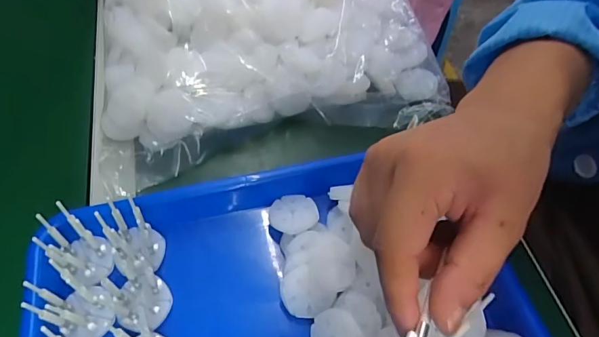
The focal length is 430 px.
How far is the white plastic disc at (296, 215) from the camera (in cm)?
33.4
